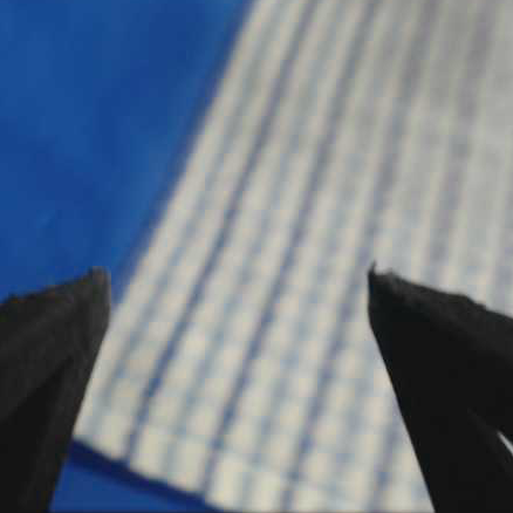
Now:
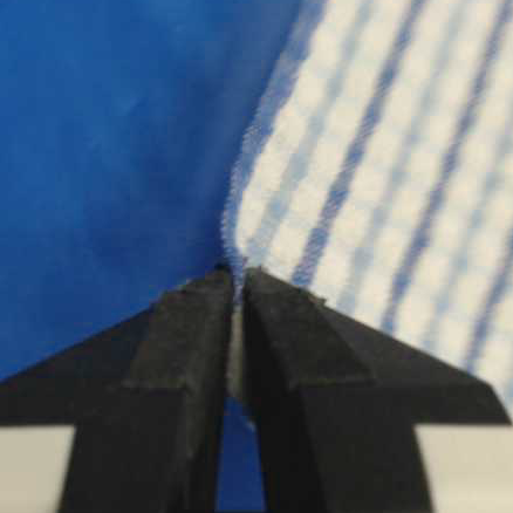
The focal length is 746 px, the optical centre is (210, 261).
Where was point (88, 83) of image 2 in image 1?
[18, 203]
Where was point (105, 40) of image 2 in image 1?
[32, 173]
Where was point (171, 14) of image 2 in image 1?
[82, 155]
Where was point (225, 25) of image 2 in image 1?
[121, 162]
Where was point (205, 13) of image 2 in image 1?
[107, 154]
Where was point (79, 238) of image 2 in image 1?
hidden
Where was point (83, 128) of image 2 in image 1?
[13, 235]
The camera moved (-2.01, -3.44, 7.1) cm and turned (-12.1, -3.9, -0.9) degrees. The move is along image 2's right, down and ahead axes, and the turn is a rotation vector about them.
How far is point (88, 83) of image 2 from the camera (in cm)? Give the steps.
Match in image 1: (18, 203)
Lens distortion: small
With the camera's turn undone = (18, 203) rotated by (12.1, 3.9, 0.9) degrees = (67, 39)
Disparity in y = 39 − 83 = -44 px
Pixels from centre = 39 − 261 = -222 px
Depth = (focal length × move down − pixels from centre × move ahead) / disparity = (746 × (-3.44) − (-222) × 7.1) / (-44) = (-2566.24 − (-1576.2)) / (-44) = -990.04 / (-44) = 22.5 cm
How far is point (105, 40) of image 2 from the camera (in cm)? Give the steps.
Match in image 1: (32, 173)
Lens distortion: small
With the camera's turn undone = (32, 173) rotated by (12.1, 3.9, 0.9) degrees = (80, 7)
Disparity in y = 7 − 40 = -33 px
Pixels from centre = 7 − 261 = -254 px
Depth = (focal length × move down − pixels from centre × move ahead) / disparity = (746 × (-3.44) − (-254) × 7.1) / (-33) = (-2566.24 − (-1803.4)) / (-33) = -762.84 / (-33) = 23.1 cm
